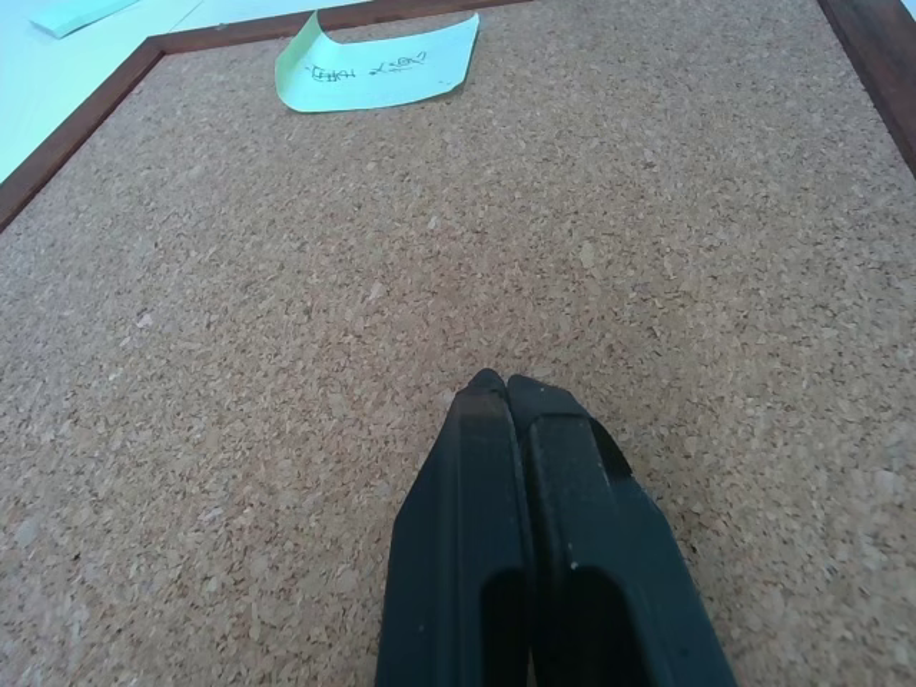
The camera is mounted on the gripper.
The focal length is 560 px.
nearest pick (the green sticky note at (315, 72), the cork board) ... cork board
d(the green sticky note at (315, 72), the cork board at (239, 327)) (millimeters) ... 121
